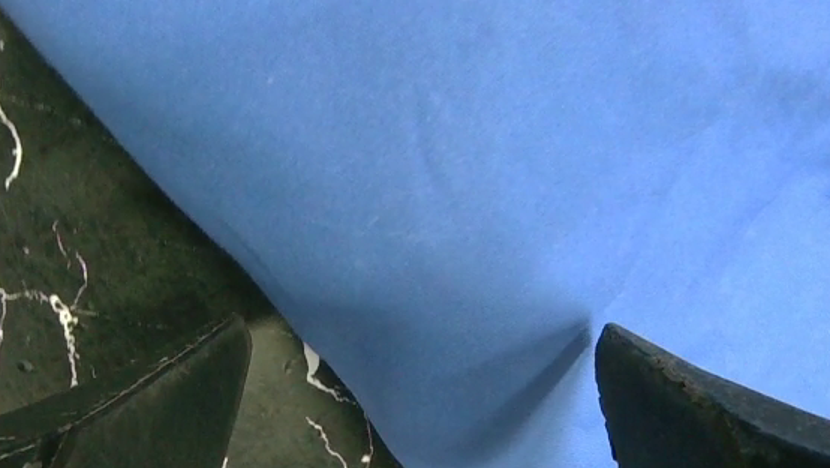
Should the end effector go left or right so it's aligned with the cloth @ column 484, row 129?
Right.

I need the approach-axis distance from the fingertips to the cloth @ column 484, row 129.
Approx. 1.2 centimetres.

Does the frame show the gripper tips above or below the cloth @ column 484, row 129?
Below.

